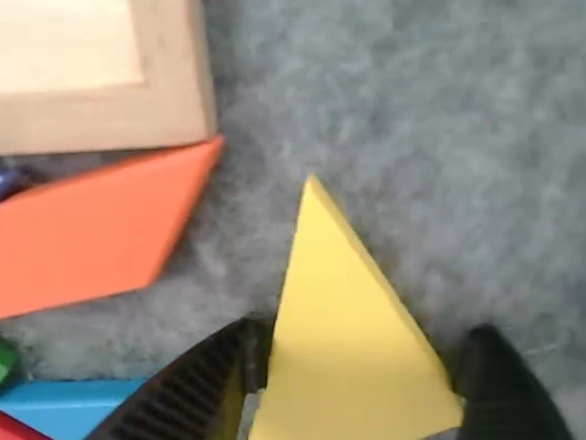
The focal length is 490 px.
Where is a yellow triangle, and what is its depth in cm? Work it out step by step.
Position in the image: (357, 388)
Opposite edges: (274, 338), (446, 377)
Apparent size = √((446 − 274)² + (377 − 338)²) = 176 px
True size ≈ 3.8 cm
Depth = focal length × true size ÷ apparent size = 490 × 3.8 ÷ 176 = 10.6 cm
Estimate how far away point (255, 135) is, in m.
0.093
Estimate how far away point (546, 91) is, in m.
0.086
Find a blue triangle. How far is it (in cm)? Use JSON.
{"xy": [63, 409], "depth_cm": 12.3}
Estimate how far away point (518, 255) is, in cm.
10.0
